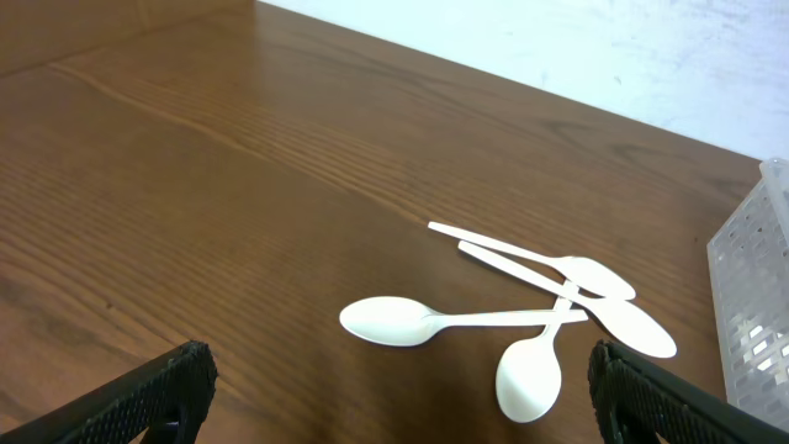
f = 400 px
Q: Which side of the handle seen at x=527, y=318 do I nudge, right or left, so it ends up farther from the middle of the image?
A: left
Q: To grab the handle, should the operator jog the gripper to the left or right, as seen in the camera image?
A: right
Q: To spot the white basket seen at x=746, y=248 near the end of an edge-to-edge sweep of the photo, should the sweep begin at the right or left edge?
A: left
